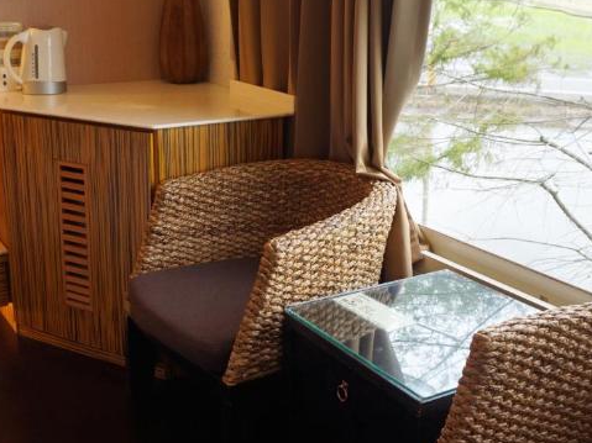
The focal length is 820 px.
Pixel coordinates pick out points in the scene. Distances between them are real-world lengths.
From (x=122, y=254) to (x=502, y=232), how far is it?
1.14 m

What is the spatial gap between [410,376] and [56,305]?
61.1 inches

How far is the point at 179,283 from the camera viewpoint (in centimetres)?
223

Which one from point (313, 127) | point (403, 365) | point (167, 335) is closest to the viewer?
point (403, 365)

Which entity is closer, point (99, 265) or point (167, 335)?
point (167, 335)

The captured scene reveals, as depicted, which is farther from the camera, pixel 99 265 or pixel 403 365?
pixel 99 265

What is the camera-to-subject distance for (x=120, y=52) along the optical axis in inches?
126

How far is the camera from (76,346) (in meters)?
2.78

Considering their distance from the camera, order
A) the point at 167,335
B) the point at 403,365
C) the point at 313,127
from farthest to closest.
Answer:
the point at 313,127, the point at 167,335, the point at 403,365

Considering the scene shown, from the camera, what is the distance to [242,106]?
274cm

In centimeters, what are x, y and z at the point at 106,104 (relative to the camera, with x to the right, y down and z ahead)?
(-64, -39, 273)

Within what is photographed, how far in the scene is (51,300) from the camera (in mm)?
2784

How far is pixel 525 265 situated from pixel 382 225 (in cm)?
39

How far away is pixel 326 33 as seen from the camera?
2.36 meters

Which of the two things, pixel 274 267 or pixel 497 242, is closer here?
pixel 274 267

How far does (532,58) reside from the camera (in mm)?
2059

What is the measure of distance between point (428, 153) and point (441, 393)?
0.98 m

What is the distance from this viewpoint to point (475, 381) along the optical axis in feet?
4.66

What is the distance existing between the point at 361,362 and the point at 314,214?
816 millimetres

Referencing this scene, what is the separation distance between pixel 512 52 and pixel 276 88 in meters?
0.80

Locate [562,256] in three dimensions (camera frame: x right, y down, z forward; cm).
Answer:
(66, 8, 206)

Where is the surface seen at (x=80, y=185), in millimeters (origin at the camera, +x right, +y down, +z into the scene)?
(-679, -113, 2564)

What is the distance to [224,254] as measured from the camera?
2.42m
